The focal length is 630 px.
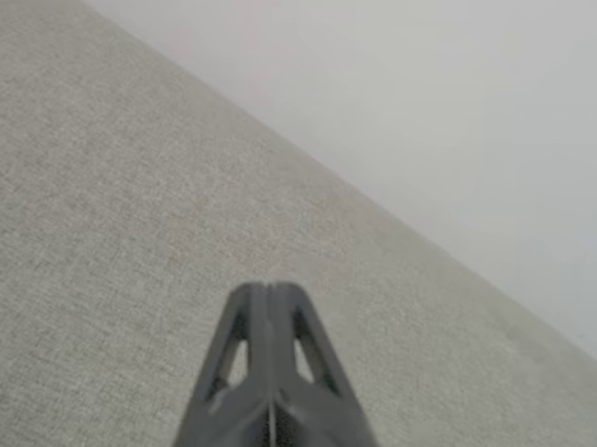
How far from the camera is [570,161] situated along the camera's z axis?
2.208 ft

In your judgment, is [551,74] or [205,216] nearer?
[205,216]

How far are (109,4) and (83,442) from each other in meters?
0.504

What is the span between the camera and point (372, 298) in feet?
1.197

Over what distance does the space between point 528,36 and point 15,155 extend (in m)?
0.496

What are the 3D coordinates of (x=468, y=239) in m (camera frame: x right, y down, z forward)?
(0.192, 0.017, 0.731)

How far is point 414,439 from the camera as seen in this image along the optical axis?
299 mm

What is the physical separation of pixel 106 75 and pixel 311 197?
5.97 inches

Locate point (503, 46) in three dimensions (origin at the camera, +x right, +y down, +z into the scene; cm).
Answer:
(19.5, -17.1, 60.9)

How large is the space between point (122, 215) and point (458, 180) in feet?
1.567

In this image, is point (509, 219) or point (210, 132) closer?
point (210, 132)

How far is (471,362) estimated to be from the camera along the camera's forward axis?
384 millimetres

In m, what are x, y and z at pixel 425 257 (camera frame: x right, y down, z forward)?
(0.091, 0.024, 0.467)

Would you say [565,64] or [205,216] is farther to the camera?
[565,64]

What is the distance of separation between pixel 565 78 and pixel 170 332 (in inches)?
20.38

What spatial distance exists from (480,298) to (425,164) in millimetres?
235

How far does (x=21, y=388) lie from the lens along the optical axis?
0.204 meters

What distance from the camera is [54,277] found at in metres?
0.239

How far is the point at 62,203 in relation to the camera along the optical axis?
270 mm

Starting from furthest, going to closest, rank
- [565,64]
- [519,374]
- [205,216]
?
[565,64] → [519,374] → [205,216]

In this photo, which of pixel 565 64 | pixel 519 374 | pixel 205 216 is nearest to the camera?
pixel 205 216

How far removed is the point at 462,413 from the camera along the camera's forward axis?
33.8 cm

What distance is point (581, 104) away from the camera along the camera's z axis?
63.8cm
